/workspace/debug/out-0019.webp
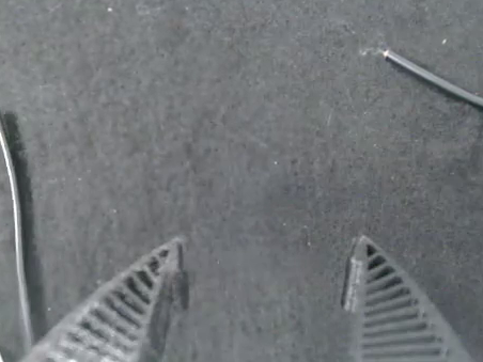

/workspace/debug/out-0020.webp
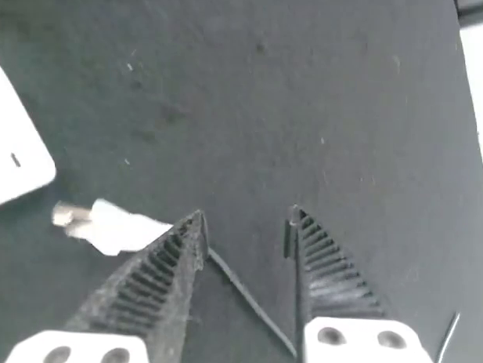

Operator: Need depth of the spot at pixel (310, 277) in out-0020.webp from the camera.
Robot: Roughly 9.4 centimeters
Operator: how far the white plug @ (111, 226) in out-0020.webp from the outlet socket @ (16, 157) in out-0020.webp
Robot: Roughly 4.6 centimeters
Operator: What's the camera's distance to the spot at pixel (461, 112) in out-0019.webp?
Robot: Roughly 15.9 centimeters
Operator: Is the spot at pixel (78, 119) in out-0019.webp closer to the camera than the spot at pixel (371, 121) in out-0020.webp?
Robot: Yes
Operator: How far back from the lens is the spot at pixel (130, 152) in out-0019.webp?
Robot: Roughly 17.7 centimeters
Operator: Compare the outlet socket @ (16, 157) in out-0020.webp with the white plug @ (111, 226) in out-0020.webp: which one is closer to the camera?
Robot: The outlet socket
